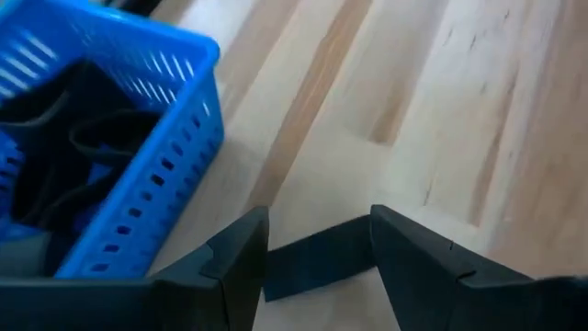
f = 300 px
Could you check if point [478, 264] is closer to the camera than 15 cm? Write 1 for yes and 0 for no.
1
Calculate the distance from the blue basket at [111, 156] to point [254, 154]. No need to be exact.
7 cm
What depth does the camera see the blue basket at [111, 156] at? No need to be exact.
13 cm
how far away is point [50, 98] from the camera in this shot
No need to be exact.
14 cm
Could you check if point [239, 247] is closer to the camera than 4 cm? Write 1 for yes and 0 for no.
0
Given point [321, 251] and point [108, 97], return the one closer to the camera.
Point [321, 251]
